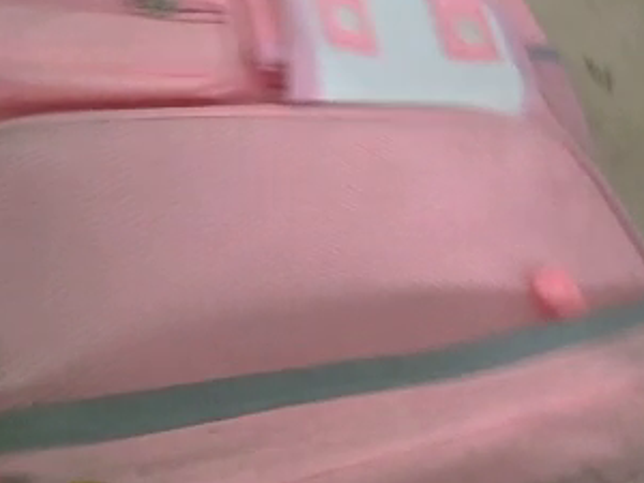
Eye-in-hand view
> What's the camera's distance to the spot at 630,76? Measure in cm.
56.8
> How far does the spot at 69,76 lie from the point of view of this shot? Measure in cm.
24.4
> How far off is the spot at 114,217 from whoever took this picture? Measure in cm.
21.8
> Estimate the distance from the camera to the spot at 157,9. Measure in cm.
27.4
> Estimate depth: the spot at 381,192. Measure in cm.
26.5
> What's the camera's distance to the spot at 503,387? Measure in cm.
23.1
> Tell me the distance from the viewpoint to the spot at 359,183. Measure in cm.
26.2
